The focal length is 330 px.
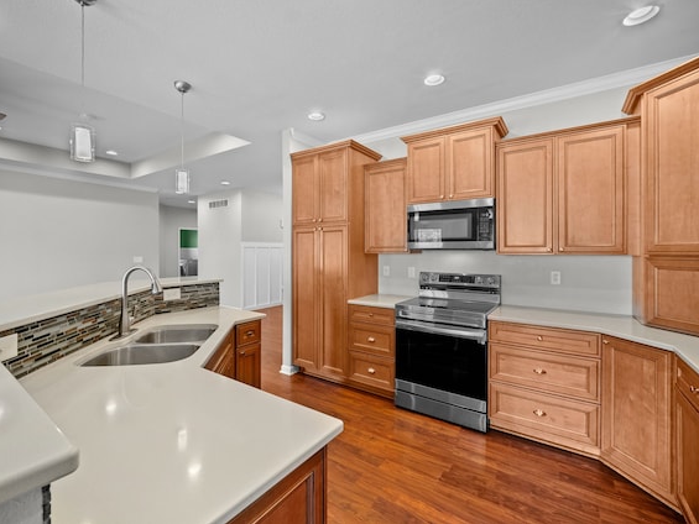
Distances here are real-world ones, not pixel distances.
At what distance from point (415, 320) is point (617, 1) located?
2.31 meters

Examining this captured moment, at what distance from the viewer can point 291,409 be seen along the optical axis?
103 cm

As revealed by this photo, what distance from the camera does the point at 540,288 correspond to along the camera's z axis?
282 cm

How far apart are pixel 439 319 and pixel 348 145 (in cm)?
183

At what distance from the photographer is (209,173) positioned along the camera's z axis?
17.9 feet

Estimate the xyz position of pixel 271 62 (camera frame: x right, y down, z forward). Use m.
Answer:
(-0.56, -1.42, 2.33)

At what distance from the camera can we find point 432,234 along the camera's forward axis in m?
2.96

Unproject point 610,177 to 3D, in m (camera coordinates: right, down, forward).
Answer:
(1.83, -0.60, 2.35)

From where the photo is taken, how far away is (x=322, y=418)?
0.98 m

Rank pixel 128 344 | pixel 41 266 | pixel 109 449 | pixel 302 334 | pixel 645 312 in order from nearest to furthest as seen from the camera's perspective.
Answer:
pixel 109 449, pixel 128 344, pixel 645 312, pixel 302 334, pixel 41 266

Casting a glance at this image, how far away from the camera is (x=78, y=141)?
1.92 m

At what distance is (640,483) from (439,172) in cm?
242

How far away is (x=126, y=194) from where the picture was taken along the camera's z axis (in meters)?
6.01

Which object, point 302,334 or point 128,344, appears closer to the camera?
point 128,344

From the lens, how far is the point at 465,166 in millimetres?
2787

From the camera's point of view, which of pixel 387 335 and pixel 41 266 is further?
pixel 41 266

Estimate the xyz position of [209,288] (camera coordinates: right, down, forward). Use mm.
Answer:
(-1191, 224, 2787)

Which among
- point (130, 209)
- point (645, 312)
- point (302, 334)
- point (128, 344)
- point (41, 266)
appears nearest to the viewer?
point (128, 344)

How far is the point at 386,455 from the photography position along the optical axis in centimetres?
220

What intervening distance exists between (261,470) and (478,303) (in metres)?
2.58

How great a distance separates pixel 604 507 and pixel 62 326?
2848mm

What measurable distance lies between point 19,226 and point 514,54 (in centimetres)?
640

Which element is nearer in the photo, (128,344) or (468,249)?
(128,344)
